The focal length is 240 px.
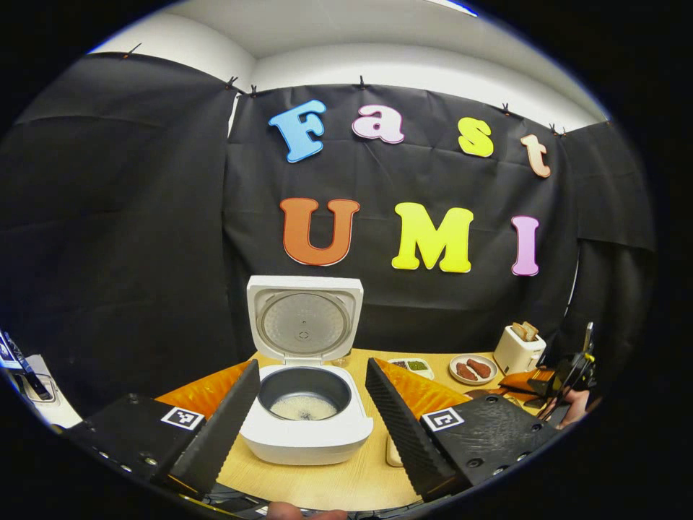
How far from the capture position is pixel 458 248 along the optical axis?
845 millimetres

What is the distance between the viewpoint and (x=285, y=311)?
42.7 centimetres

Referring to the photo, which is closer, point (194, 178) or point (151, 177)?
point (151, 177)

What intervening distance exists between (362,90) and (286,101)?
1.139ft

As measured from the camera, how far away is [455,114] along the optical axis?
0.761 m

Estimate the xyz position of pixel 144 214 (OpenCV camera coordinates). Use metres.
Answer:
(-0.635, -0.168, 0.511)

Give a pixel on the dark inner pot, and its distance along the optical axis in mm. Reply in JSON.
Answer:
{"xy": [304, 393], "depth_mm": 465}

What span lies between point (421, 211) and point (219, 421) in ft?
2.958

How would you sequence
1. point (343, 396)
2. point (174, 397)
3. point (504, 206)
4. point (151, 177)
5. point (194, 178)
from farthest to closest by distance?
1. point (504, 206)
2. point (194, 178)
3. point (151, 177)
4. point (343, 396)
5. point (174, 397)

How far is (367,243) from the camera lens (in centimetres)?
87.1

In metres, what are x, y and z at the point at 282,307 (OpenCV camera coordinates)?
(-0.121, 0.104, 0.422)

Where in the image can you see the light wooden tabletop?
(323, 484)

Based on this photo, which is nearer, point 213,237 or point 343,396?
point 343,396

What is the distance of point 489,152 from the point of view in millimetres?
775

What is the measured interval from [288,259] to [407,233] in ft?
1.567

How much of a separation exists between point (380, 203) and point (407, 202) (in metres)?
0.107

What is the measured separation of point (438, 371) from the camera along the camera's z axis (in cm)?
63.1

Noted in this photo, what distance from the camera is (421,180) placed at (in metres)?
0.822

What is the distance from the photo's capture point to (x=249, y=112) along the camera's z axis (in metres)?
0.801
